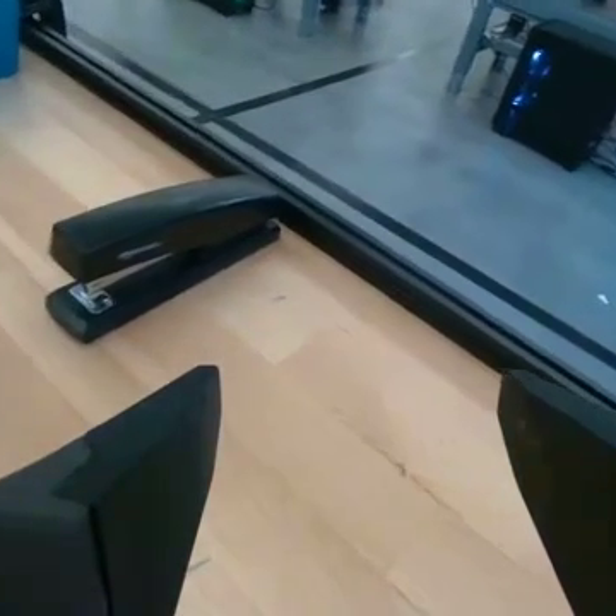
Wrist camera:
Q: State the lateral offset of the black stapler at 148,245 with respect to the gripper tips.
[a] left 9 cm
[b] right 9 cm
A: [a]
Q: Quick check: fingertips to the black stapler at 148,245, along the approach axis, how far?
[a] 37 cm
[b] 19 cm
[c] 10 cm
[d] 71 cm
A: [b]
